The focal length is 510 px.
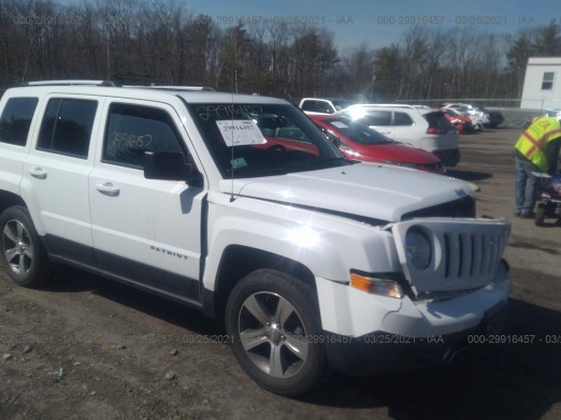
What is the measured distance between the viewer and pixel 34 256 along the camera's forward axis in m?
5.17

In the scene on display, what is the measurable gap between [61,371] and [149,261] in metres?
1.01

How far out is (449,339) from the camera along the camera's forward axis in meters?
3.07

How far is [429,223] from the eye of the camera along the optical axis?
308 centimetres

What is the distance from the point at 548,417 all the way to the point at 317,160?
2.56 metres

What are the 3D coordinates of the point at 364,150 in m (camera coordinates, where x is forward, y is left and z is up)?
(10.22, -1.67, 1.17)

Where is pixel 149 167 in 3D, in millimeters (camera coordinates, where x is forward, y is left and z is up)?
(3616, 918, 303)

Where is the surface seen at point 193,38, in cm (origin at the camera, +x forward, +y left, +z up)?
(851, 143, 285)

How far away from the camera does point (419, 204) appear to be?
3.29 m

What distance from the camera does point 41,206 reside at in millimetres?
4948

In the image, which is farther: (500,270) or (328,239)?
(500,270)

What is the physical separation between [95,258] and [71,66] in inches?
981

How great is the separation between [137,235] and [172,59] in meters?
11.2

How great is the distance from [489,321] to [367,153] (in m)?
7.09

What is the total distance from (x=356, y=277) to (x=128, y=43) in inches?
859

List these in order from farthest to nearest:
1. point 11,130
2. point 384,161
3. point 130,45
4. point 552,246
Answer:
point 130,45, point 384,161, point 552,246, point 11,130

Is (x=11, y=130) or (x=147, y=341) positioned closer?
(x=147, y=341)

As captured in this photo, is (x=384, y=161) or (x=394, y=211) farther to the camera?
(x=384, y=161)

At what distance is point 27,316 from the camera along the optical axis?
4741 mm

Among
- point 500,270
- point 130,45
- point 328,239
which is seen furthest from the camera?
point 130,45

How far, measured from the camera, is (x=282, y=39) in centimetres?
1126

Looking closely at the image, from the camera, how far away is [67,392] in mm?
3530

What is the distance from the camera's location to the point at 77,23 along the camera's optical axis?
89.2 feet
